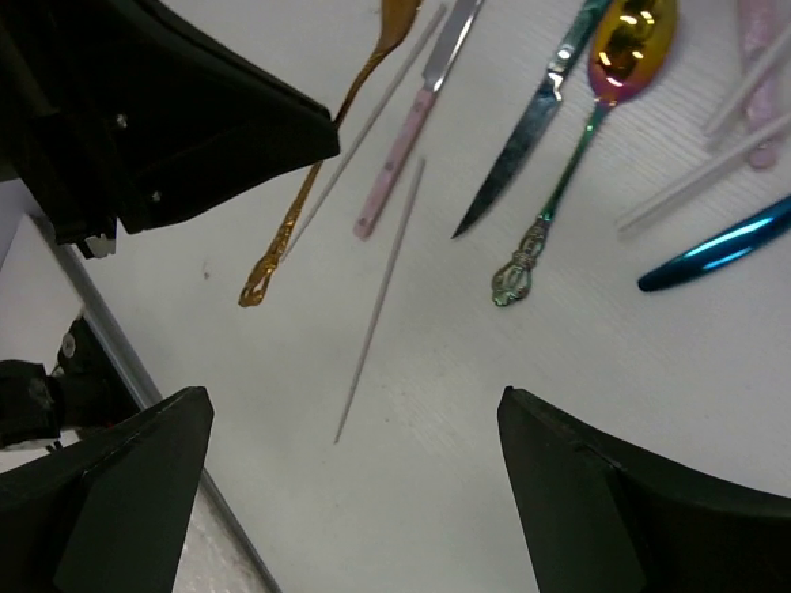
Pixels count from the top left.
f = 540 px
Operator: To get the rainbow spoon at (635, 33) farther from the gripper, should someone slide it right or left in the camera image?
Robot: right
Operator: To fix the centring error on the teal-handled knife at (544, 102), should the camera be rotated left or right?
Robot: right
